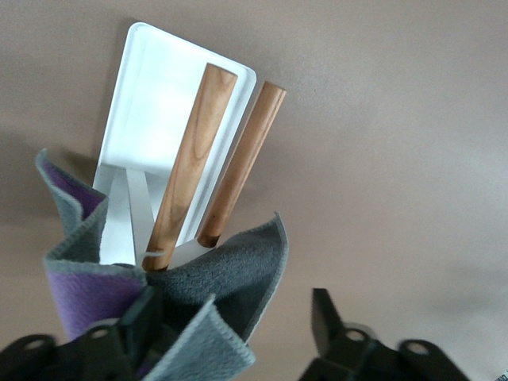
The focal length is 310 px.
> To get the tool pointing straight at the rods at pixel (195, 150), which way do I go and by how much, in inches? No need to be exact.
1 left, then 3 up
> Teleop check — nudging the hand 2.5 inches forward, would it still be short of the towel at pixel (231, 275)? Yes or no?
no
